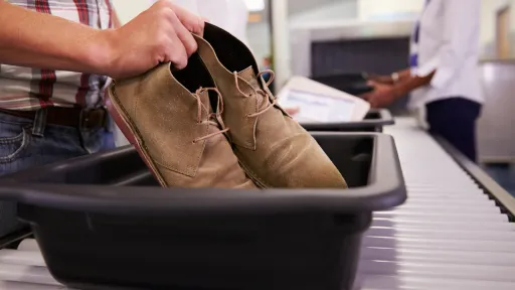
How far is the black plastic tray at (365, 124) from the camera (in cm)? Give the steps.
Endpoints: (300, 123), (394, 122)
Real size: about 21.6 cm
Size in the image = sqrt((394 - 300)^2 + (123 - 122)^2) = 94 px
Focal length: about 450 px
Depth = focal length * real size / size in the image = 450 * 21.6 / 94 = 103.4 cm
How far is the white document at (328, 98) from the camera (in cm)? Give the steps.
Endpoints: (281, 89), (361, 120)
Real size: about 23.1 cm
Size in the image = sqrt((361 - 281)^2 + (120 - 89)^2) = 86 px
Depth = focal length * real size / size in the image = 450 * 23.1 / 86 = 120.9 cm
